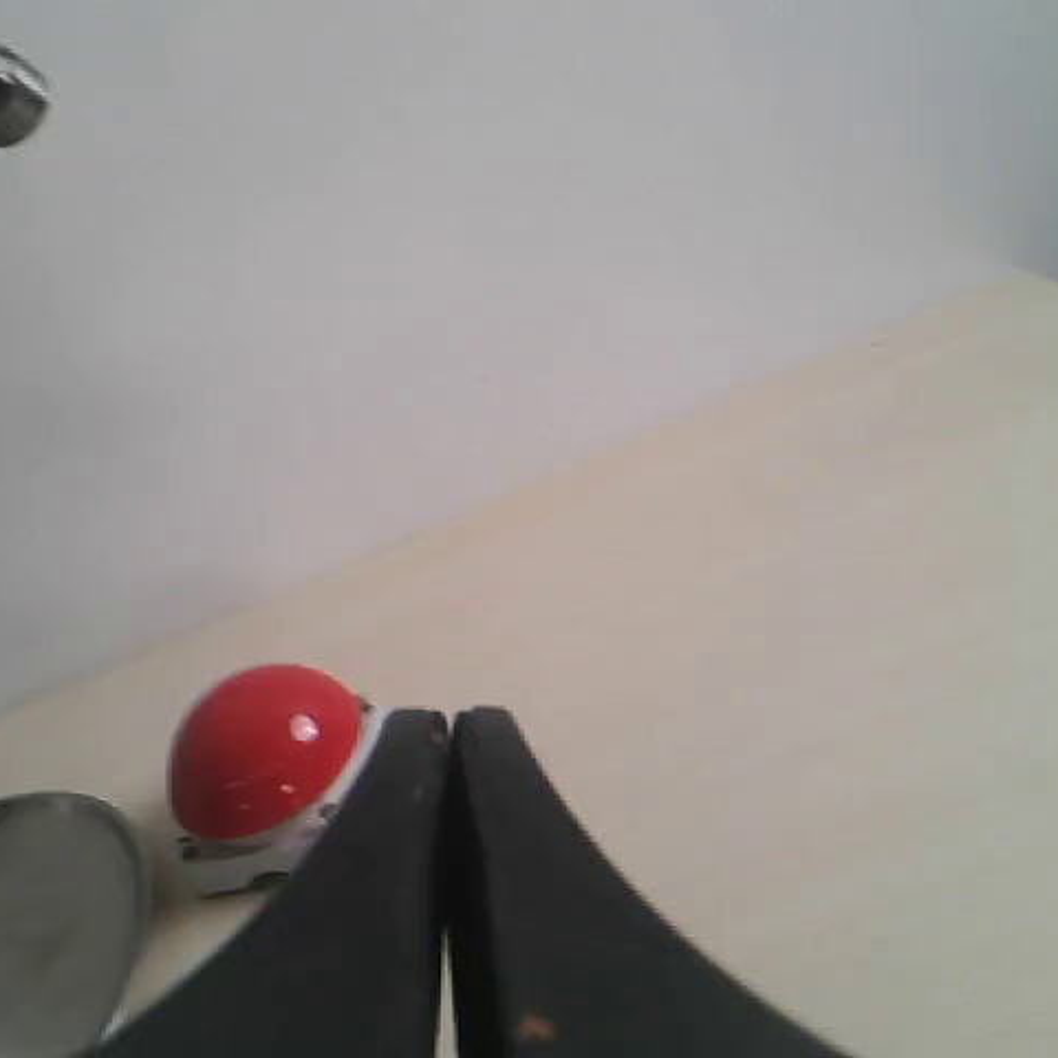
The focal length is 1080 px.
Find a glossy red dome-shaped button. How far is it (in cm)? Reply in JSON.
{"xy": [267, 739], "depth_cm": 45.7}
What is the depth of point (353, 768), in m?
0.467
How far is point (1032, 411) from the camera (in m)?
0.542
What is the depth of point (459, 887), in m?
0.100
